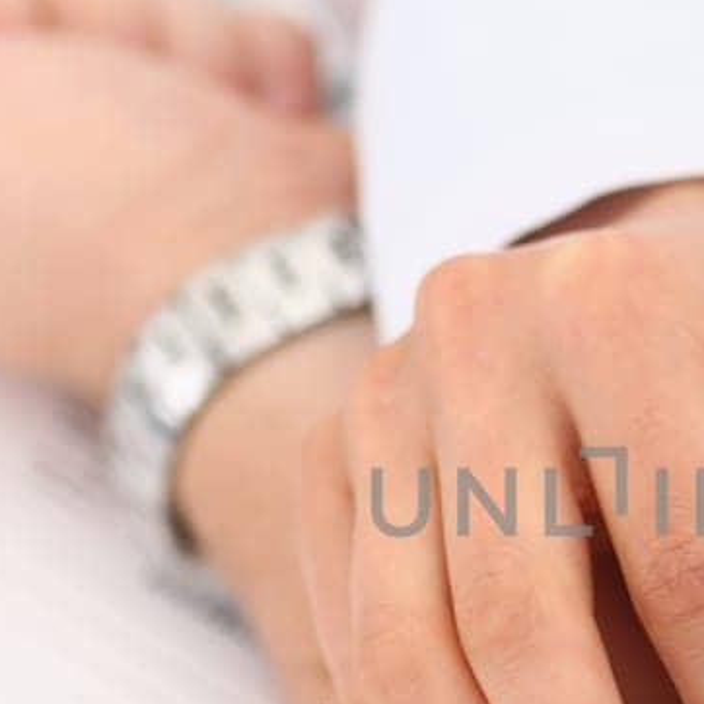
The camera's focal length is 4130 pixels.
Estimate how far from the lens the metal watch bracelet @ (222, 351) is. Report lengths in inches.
32.2 inches
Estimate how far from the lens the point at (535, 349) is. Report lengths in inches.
27.4 inches
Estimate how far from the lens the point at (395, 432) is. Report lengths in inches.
27.7 inches
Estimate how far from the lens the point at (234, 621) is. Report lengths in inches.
31.8 inches
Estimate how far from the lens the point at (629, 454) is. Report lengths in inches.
26.6 inches
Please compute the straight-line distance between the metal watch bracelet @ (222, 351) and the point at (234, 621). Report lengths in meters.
0.054 meters
